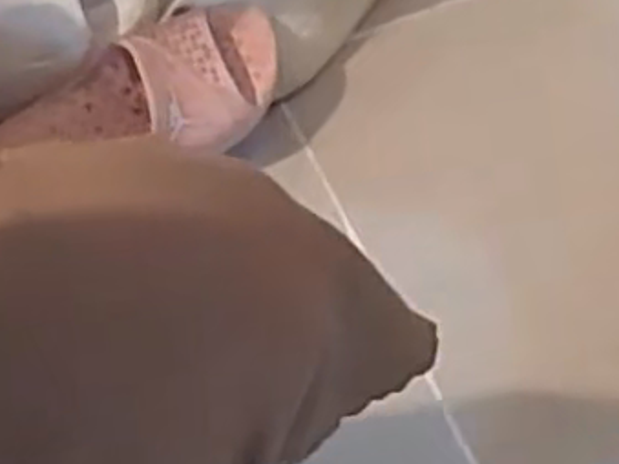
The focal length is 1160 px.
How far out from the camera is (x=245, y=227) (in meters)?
0.380

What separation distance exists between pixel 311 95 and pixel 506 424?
304 mm

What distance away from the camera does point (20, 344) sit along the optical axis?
38.9cm

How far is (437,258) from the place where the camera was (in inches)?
34.10

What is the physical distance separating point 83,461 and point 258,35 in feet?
1.715

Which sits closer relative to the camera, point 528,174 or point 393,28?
point 528,174

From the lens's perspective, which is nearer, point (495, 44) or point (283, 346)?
point (283, 346)

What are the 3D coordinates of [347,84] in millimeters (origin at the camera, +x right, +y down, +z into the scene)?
(31, -119, 935)

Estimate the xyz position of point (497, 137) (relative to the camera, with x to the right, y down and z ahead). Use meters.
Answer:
(0.145, -0.073, 0.891)

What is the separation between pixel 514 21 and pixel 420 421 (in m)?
0.355

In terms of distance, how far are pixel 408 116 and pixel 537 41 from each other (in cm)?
12.7

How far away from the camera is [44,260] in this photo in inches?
15.05

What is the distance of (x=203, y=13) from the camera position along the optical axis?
870 millimetres

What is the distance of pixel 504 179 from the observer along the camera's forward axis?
0.877m

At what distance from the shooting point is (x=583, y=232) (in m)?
0.849

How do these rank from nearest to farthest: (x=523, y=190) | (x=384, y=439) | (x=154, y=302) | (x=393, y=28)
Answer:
(x=154, y=302)
(x=384, y=439)
(x=523, y=190)
(x=393, y=28)

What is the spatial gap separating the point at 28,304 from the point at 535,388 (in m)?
0.506

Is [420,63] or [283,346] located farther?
[420,63]

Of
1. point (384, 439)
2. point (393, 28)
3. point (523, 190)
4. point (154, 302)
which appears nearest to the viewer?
point (154, 302)

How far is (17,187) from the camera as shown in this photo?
39.6 cm

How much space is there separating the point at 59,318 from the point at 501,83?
0.598 m

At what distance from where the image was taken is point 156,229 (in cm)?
37.3

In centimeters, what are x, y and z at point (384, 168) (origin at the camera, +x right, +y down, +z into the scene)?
(5.8, -4.9, 89.5)
